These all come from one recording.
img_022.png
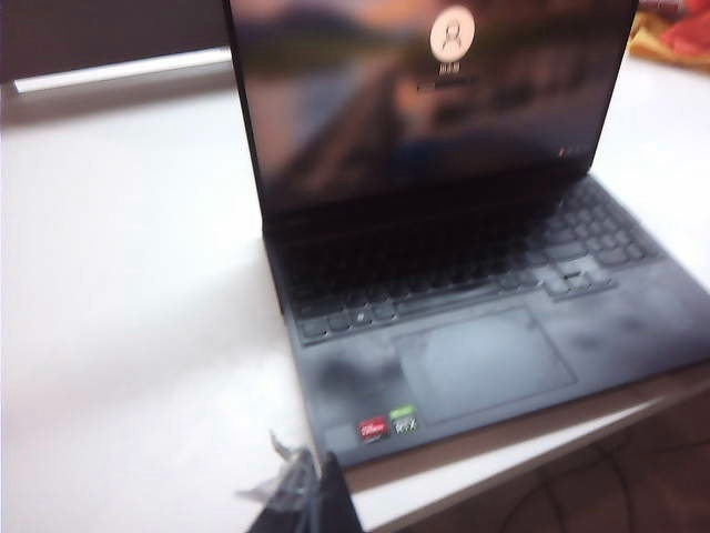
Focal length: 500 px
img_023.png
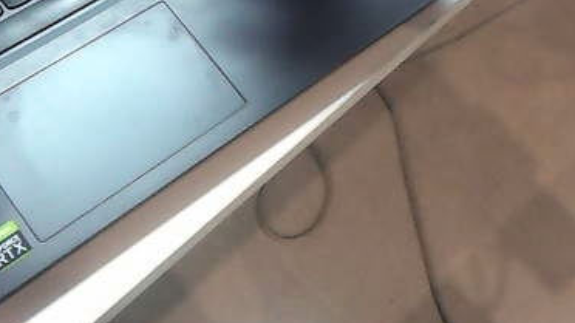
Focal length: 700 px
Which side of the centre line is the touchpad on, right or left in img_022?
right

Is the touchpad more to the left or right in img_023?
left

